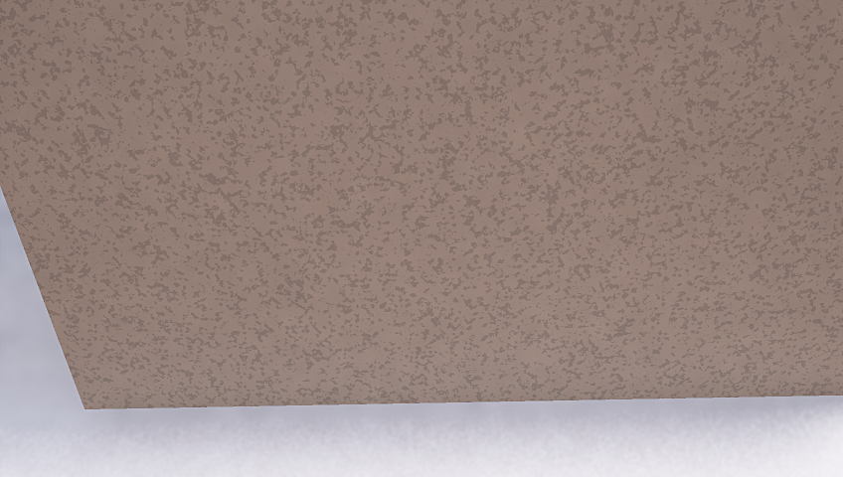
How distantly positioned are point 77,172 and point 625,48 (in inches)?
8.56

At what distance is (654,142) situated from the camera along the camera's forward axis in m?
0.303

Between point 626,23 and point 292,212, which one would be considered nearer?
point 626,23

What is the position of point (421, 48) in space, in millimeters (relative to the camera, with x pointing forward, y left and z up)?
(282, 0, 69)

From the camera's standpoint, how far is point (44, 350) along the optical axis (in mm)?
422

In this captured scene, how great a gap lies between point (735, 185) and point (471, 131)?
0.359 ft

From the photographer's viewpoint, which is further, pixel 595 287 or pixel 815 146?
pixel 595 287

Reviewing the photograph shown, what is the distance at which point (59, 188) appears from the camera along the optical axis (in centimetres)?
31.5

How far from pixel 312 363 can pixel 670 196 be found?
0.178 m

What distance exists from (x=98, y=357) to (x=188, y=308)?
0.181 ft

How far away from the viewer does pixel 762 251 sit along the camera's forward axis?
332 millimetres

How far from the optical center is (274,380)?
0.373 m

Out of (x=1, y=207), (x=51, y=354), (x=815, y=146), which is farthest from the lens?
(x=1, y=207)

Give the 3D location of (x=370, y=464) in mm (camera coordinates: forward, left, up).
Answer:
(351, 23, -102)

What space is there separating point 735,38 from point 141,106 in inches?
8.67

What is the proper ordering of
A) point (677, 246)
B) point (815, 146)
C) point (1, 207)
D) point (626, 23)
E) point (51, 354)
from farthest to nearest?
point (1, 207) > point (51, 354) > point (677, 246) > point (815, 146) > point (626, 23)

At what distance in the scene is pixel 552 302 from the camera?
34.7 cm

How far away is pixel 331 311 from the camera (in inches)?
13.78

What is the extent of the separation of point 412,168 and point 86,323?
16.9cm

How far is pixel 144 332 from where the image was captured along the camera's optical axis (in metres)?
0.357

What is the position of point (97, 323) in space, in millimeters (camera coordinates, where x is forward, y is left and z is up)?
(354, 147, -39)

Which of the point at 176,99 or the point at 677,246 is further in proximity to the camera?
the point at 677,246

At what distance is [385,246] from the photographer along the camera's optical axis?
1.084ft
